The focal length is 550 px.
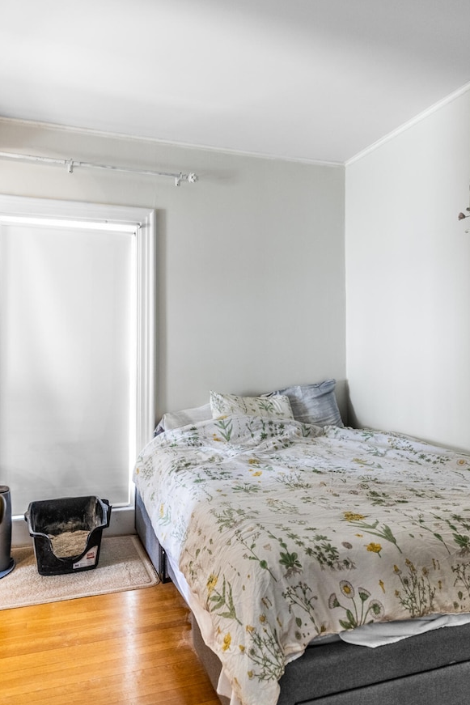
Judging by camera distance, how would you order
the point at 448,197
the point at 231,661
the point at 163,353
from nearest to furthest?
1. the point at 231,661
2. the point at 448,197
3. the point at 163,353

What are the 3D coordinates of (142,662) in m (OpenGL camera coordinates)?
(-0.35, -1.18, -2.13)

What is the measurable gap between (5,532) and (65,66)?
242cm

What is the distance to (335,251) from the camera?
4.04 metres

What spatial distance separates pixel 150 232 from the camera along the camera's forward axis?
3569 millimetres

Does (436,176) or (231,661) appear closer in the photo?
(231,661)

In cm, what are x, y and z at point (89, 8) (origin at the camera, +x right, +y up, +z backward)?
(-59, 138, -219)

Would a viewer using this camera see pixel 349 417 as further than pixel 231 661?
Yes

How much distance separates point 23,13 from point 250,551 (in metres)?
2.26

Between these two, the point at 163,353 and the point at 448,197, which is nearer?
the point at 448,197

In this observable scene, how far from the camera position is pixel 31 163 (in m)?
3.36

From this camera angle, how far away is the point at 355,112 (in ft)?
10.5

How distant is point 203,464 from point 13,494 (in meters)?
1.39

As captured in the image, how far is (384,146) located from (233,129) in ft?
3.30

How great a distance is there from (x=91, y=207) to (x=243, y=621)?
2733 mm

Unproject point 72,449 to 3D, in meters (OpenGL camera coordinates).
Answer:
(-1.02, -0.61, -3.49)

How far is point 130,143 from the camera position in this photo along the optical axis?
11.7ft

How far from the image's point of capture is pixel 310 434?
3.49 m

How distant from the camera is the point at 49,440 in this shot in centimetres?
344

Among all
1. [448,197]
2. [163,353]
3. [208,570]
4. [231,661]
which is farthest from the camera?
[163,353]

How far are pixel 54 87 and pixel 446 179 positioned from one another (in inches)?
85.9

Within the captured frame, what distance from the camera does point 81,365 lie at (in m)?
3.51

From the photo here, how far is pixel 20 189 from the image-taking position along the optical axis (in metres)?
3.34
